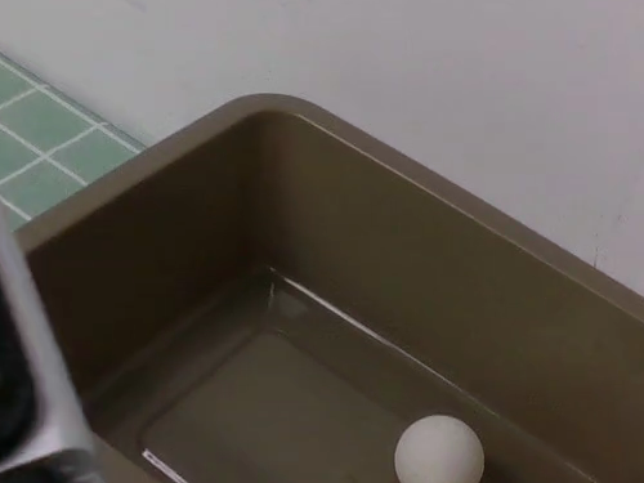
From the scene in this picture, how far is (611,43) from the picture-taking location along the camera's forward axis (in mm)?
468

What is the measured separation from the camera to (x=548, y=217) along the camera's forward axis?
535 millimetres

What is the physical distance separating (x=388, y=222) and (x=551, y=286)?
0.294 feet

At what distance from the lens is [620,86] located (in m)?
0.475

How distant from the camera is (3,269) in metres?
0.223

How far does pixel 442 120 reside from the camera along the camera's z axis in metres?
0.546

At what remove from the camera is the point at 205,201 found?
0.582m

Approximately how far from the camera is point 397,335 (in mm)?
602

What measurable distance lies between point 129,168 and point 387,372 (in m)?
0.164

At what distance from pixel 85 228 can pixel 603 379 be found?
0.244 metres

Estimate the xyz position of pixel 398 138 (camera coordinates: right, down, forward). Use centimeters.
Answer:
(3.7, -5.0, 57.0)

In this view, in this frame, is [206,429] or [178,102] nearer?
[206,429]

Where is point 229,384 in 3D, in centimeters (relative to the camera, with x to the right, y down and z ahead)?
(-4.5, 7.0, 57.0)

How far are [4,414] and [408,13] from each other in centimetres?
36.3

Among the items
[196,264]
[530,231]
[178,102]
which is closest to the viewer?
[530,231]

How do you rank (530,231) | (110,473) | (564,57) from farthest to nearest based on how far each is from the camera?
1. (530,231)
2. (564,57)
3. (110,473)

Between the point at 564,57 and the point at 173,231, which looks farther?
the point at 173,231

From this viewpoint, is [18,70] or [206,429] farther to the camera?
[18,70]

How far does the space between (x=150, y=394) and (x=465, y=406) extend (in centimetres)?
15.6

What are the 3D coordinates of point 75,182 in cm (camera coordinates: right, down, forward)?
(-13.9, -3.3, 66.7)

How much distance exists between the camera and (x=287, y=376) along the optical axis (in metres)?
0.578

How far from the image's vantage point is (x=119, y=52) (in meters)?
0.678

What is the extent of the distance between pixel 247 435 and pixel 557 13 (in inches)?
9.32
